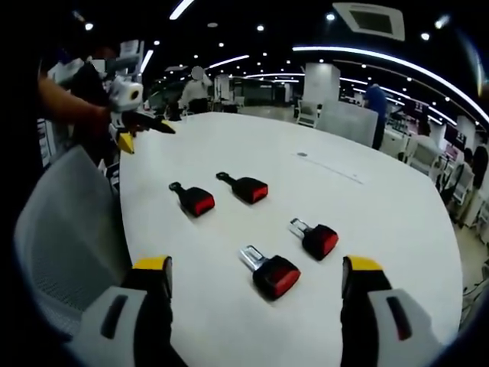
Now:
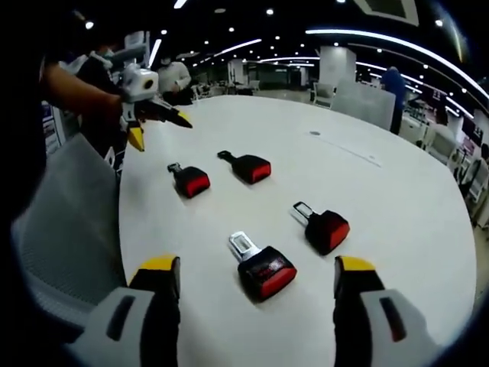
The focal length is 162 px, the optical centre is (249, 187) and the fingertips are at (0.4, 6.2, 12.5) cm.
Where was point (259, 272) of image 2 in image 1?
[271, 276]
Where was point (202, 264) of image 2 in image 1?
[217, 274]
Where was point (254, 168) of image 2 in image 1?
[253, 190]
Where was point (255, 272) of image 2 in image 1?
[268, 276]
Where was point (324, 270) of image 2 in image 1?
[321, 273]
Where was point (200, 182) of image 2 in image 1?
[206, 202]
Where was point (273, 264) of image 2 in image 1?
[282, 269]
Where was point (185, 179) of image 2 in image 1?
[191, 199]
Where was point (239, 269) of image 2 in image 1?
[253, 276]
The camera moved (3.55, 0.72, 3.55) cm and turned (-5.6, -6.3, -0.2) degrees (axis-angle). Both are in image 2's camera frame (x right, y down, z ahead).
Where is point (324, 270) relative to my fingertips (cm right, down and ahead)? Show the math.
Same point in image 1: (321, 273)
Lens distortion: too large to triangulate
Depth ~ 15.8 cm
Right of the camera ~ 8.9 cm
Down from the camera ~ 9.8 cm
From the fingertips = (right, down, depth) - fingertips = (8.9, 9.8, 15.8) - (0.4, 6.2, 12.5) = (8.5, 3.6, 3.3) cm
Is that point where the fingertips would close? no
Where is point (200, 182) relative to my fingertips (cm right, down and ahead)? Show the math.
Same point in image 1: (206, 202)
Lens distortion: small
Corrected for the turn = (206, 202) rotated by (5.6, 6.3, 0.2) degrees = (225, 186)
Parallax in x = 225 - 200 = 25 px
Pixels from centre = 225 - 249 = -24 px
Depth = (focal length * move right - pixels from centre * move ahead) / parallax = (162 * 3.55 - (-24) * 3.55) / 25 = (575.1 - (-85.2)) / 25 = 660.3 / 25 = 26.4 cm
Right of the camera ~ -8.2 cm
Down from the camera ~ -0.9 cm
From the fingertips = (right, down, depth) - fingertips = (-8.2, -0.9, 26.4) - (0.4, 6.2, 12.5) = (-8.6, -7.1, 13.9) cm
Is that point where the fingertips would close? no
